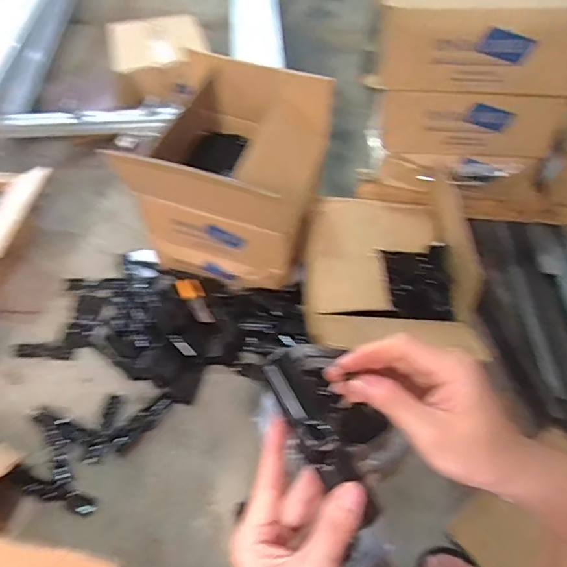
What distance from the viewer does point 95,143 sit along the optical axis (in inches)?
52.32

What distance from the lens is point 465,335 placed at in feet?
2.438

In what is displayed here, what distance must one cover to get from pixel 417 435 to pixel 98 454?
27.55 inches

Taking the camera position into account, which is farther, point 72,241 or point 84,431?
point 72,241

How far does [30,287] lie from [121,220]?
0.266m

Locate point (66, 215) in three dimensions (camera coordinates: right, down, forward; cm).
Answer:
(-54.6, -17.2, 114.9)

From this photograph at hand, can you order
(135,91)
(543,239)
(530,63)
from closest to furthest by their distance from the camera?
(530,63) < (543,239) < (135,91)

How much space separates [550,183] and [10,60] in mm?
1480

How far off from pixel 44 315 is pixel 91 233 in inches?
9.20

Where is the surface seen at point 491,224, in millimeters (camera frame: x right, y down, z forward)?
(473, -134, 1038)

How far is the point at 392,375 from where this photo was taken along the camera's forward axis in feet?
1.129

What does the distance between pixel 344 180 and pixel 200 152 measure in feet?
1.590

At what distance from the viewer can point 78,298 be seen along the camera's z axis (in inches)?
40.46

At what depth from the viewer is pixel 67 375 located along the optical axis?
91.5 centimetres

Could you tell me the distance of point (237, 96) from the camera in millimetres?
911

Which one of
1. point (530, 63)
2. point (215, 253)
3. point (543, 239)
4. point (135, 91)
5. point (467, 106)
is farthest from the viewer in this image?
point (135, 91)

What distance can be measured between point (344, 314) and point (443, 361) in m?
0.529

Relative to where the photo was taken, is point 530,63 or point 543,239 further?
point 543,239

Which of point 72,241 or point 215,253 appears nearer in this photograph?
point 215,253

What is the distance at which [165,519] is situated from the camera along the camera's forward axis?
76.6 cm

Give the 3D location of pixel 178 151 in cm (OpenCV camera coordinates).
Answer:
(-23.5, -29.7, 102.5)

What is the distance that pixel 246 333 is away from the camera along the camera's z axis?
94.5 cm

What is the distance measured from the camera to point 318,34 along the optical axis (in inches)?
67.24
